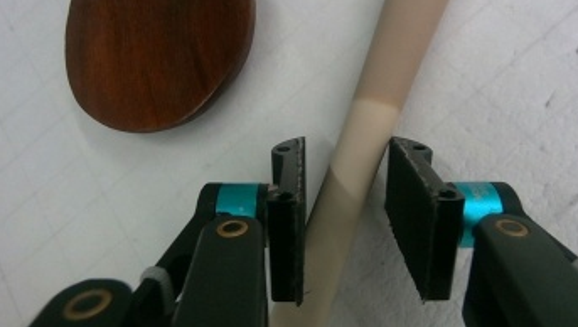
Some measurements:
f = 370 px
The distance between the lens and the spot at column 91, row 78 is 13.2 cm.
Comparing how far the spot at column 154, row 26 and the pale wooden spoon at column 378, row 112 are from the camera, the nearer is the pale wooden spoon at column 378, row 112.
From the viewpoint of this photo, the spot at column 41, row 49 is 16.1 cm away.
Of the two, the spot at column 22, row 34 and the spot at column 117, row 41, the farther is the spot at column 22, row 34.
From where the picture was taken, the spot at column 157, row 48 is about 13.4 cm away.
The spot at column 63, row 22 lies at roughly 16.2 cm from the camera.
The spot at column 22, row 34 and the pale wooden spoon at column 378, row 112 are 16.5 cm apart.
